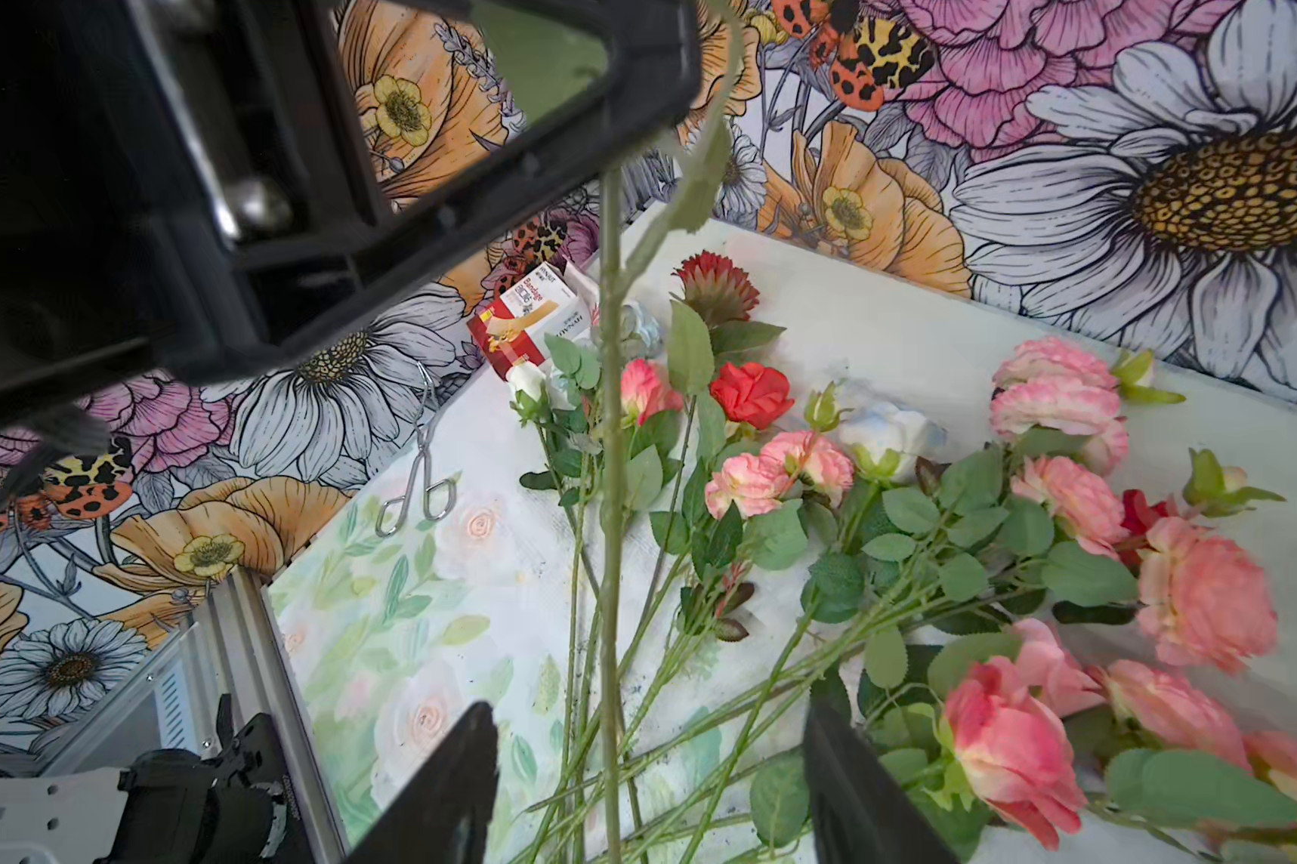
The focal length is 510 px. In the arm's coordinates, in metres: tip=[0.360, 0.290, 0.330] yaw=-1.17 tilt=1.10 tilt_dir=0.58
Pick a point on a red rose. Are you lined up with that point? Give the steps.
Red rose: pixel (752, 390)
Spot straight below the gripper: (803, 788)
Offset right in the picture ~ 0.005 m, ignoring height (the point only appears left of the landing spot because of the viewpoint)
Offset up in the picture ~ 0.278 m
Picture right, in the arm's axes = (cos(yaw), sin(yaw)) = (cos(-1.17), sin(-1.17)) = (0.390, -0.921)
Picture up, in the arm's axes = (-sin(yaw), cos(yaw)) = (0.921, 0.390)
Move = offset right * picture right + offset up * picture up = 0.005 * (0.390, -0.921) + 0.278 * (0.921, 0.390) = (0.258, 0.104) m
New position = tip + move = (0.360, 0.290) + (0.258, 0.104) = (0.618, 0.394) m
Distance to move = sqrt(0.258**2 + 0.104**2) = 0.278 m
Lined up (within 0.02 m)? 0.278 >= 0.02, so no
